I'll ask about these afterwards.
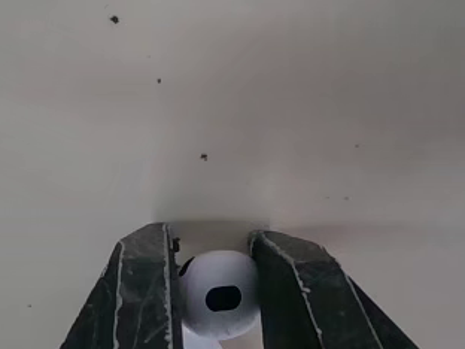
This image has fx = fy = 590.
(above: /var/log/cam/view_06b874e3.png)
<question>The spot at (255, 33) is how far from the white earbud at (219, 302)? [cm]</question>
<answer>4.3 cm</answer>
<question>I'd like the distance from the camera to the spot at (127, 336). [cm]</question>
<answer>6.6 cm</answer>
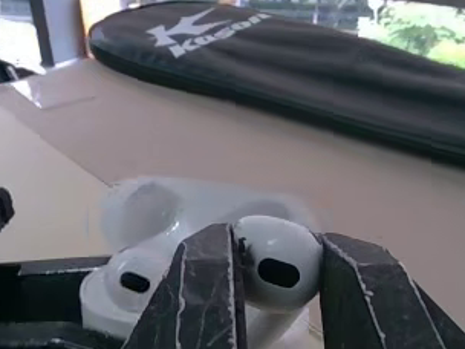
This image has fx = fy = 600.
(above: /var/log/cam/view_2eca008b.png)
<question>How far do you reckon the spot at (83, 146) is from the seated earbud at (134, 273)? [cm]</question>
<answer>42.0 cm</answer>
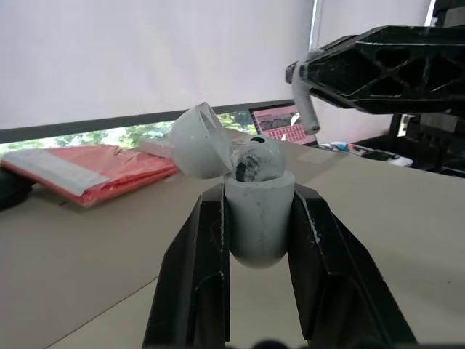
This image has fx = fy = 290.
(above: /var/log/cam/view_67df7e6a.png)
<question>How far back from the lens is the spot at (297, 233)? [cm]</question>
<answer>7.6 cm</answer>
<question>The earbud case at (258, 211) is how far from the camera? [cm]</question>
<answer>7.7 cm</answer>
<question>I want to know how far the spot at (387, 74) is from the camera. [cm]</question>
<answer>9.2 cm</answer>
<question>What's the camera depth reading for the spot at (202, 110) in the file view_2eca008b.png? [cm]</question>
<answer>59.1 cm</answer>
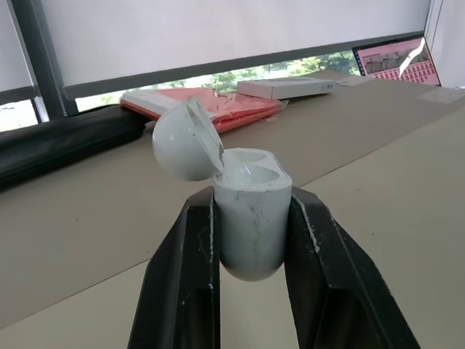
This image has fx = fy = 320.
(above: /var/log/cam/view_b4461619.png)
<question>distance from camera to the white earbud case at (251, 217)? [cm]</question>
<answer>7.5 cm</answer>
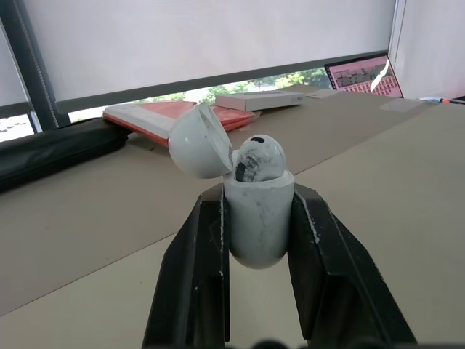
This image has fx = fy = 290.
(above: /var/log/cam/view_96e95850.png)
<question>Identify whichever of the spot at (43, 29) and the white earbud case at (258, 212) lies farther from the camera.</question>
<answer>The spot at (43, 29)</answer>
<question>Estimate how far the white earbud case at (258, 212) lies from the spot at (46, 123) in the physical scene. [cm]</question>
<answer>71.4 cm</answer>
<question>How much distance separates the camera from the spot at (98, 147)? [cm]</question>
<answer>40.5 cm</answer>
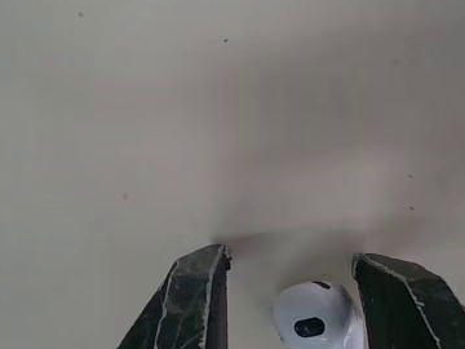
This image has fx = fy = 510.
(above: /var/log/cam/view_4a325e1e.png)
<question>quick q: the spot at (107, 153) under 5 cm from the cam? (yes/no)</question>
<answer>No</answer>
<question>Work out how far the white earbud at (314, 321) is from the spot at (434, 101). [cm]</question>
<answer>4.9 cm</answer>
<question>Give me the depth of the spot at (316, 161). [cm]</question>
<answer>10.1 cm</answer>
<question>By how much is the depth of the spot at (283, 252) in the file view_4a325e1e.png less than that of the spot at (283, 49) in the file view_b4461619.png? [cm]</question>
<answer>78.5 cm</answer>
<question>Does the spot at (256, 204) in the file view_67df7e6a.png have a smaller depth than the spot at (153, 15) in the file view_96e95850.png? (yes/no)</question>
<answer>Yes</answer>
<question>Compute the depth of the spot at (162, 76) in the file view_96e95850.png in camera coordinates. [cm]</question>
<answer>73.6 cm</answer>
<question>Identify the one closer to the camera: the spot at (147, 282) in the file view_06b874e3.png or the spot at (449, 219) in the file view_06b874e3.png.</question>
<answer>The spot at (147, 282) in the file view_06b874e3.png</answer>
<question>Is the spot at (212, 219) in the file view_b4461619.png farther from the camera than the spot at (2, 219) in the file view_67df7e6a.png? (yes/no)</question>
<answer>No</answer>
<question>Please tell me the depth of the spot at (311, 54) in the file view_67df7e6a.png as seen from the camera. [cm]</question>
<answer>9.9 cm</answer>
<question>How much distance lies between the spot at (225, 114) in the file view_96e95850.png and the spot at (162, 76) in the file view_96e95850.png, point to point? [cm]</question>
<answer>33.1 cm</answer>
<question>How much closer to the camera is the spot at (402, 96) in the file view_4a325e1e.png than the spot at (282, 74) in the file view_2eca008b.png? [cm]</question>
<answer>48.8 cm</answer>
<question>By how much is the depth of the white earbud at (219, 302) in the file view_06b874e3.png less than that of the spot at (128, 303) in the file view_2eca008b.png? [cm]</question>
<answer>3.1 cm</answer>
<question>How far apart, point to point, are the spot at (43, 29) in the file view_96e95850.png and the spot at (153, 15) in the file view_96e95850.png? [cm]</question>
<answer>24.7 cm</answer>
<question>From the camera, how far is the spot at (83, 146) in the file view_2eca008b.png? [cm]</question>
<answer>53.6 cm</answer>
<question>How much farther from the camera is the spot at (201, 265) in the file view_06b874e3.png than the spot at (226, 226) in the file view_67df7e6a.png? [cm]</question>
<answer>2.3 cm</answer>
